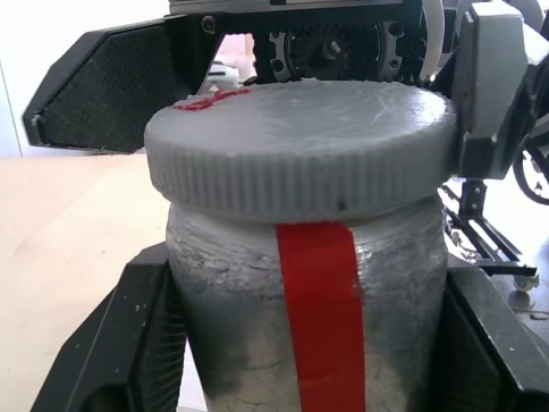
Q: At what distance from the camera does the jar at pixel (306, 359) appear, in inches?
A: Looks like 2.5 inches.
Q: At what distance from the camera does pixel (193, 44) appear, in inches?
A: Looks like 5.0 inches.
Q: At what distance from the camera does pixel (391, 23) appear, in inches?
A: Looks like 5.0 inches.
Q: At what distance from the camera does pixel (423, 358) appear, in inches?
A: Looks like 2.8 inches.
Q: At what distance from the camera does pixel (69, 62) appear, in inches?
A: Looks like 3.1 inches.
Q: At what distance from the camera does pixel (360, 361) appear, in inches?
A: Looks like 2.6 inches.
